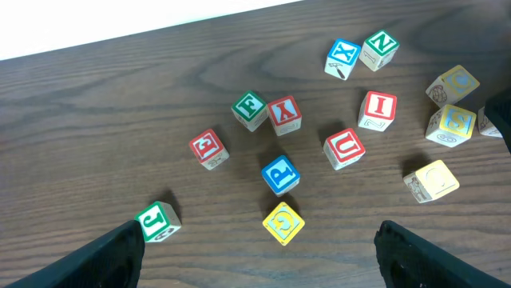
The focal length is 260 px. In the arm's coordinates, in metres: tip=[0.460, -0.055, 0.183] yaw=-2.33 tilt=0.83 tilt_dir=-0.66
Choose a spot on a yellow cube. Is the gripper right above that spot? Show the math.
Yellow cube: pixel (283, 222)
Spot straight below the gripper: (273, 241)
Error right in the picture ≈ 0.010 m
Error up in the picture ≈ 0.017 m
Picture right, in the arm's axes = (cos(yaw), sin(yaw)) = (cos(-2.33), sin(-2.33)) = (-0.688, -0.725)
Picture up, in the arm's axes = (-sin(yaw), cos(yaw)) = (0.725, -0.688)
Move = error right × picture right + error up × picture up = 0.010 × (-0.688, -0.725) + 0.017 × (0.725, -0.688) = (0.005, -0.019) m
Target = tip + move = (0.460, -0.055) + (0.005, -0.019) = (0.465, -0.074) m
Length of the move = √(0.005² + (-0.019)²) = 0.01965 m
Lined up (within 0.02 m)? 0.01965 < 0.02, so yes
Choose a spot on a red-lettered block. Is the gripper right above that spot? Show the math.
Red-lettered block: pixel (206, 146)
Spot straight below the gripper: (273, 241)
Error right in the picture ≈ -0.070 m
Error up in the picture ≈ 0.095 m
Picture right, in the arm's axes = (cos(yaw), sin(yaw)) = (cos(-2.33), sin(-2.33)) = (-0.688, -0.725)
Picture up, in the arm's axes = (-sin(yaw), cos(yaw)) = (0.725, -0.688)
Move = error right × picture right + error up × picture up = -0.070 × (-0.688, -0.725) + 0.095 × (0.725, -0.688) = (0.117, -0.015) m
Target = tip + move = (0.460, -0.055) + (0.117, -0.015) = (0.577, -0.070) m
Length of the move = √(0.117² + (-0.015)²) = 0.118 m
Lined up (within 0.02 m)? 0.118 ≥ 0.02, so no
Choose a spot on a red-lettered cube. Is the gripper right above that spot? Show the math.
Red-lettered cube: pixel (284, 111)
Spot straight below the gripper: (273, 241)
Error right in the picture ≈ 0.016 m
Error up in the picture ≈ 0.133 m
Picture right, in the arm's axes = (cos(yaw), sin(yaw)) = (cos(-2.33), sin(-2.33)) = (-0.688, -0.725)
Picture up, in the arm's axes = (-sin(yaw), cos(yaw)) = (0.725, -0.688)
Move = error right × picture right + error up × picture up = 0.016 × (-0.688, -0.725) + 0.133 × (0.725, -0.688) = (0.085, -0.103) m
Target = tip + move = (0.460, -0.055) + (0.085, -0.103) = (0.545, -0.158) m
Length of the move = √(0.085² + (-0.103)²) = 0.134 m
Lined up (within 0.02 m)? 0.134 ≥ 0.02, so no
